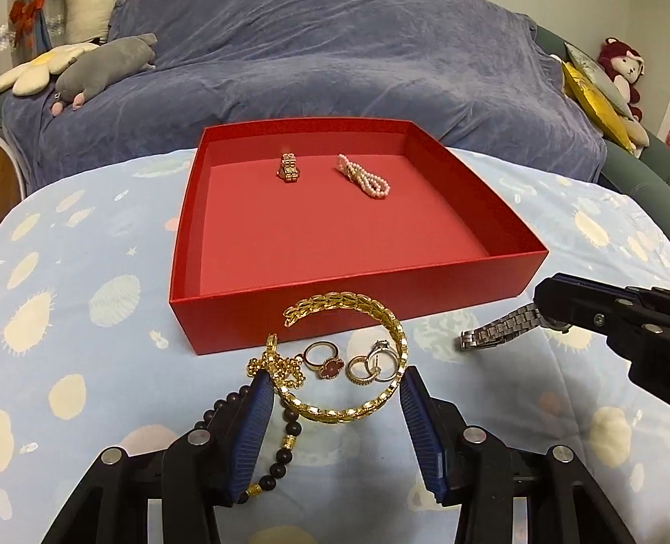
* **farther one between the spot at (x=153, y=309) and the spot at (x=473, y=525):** The spot at (x=153, y=309)
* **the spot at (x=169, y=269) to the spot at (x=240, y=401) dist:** 156 millimeters
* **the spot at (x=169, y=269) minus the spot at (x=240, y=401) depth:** 117 millimeters
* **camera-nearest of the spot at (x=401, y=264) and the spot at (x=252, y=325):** The spot at (x=252, y=325)
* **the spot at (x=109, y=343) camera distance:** 161 millimeters
